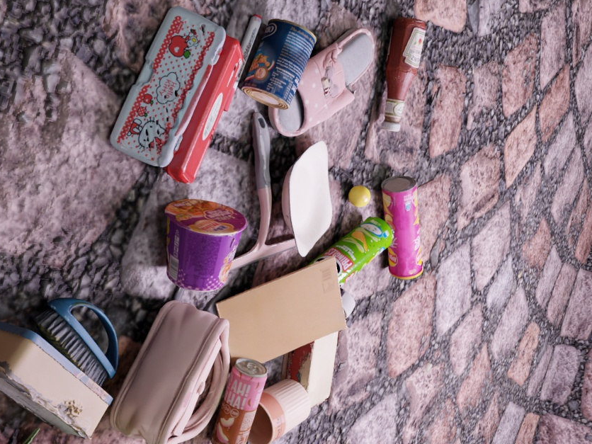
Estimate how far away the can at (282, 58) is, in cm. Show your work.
Edges: (294, 23), (261, 103)
True size across the view ≈ 12.6 cm
Size in pixels = sqrt((294 - 261)^2 + (103 - 23)^2) = 87 px
Focal length ≈ 650 px
Distance = focal length * true size / size in pixels = 650 * 12.6 / 87 = 94.1 cm
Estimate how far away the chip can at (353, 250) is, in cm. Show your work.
Edges: (337, 274), (393, 229)
True size across the view ≈ 12.9 cm
Size in pixels = sqrt((393 - 337)^2 + (274 - 229)^2) = 72 px
Distance = focal length * true size / size in pixels = 650 * 12.9 / 72 = 116.5 cm
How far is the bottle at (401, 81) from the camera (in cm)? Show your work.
Edges: (412, 18), (391, 131)
True size across the view ≈ 21.3 cm
Size in pixels = sqrt((412 - 391)^2 + (131 - 18)^2) = 115 px
Distance = focal length * true size / size in pixels = 650 * 21.3 / 115 = 120.4 cm
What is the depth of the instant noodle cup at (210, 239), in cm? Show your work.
Edges: (205, 200), (205, 291)
True size across the view ≈ 12.5 cm
Size in pixels = 291 - 200 = 91 px
Distance = focal length * true size / size in pixels = 650 * 12.5 / 91 = 89.3 cm
